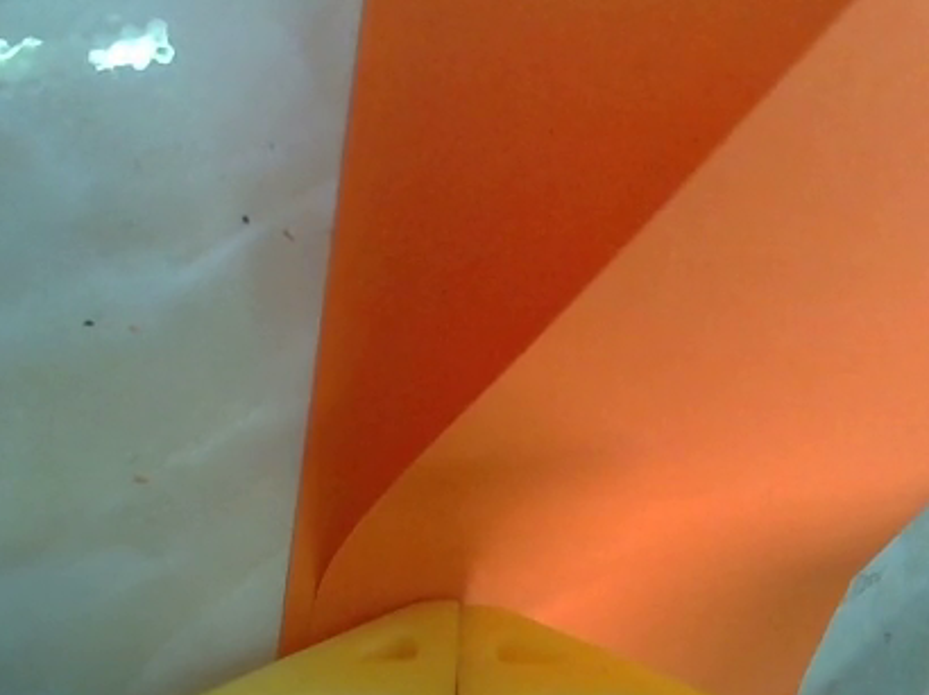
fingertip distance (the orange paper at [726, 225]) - 55 mm
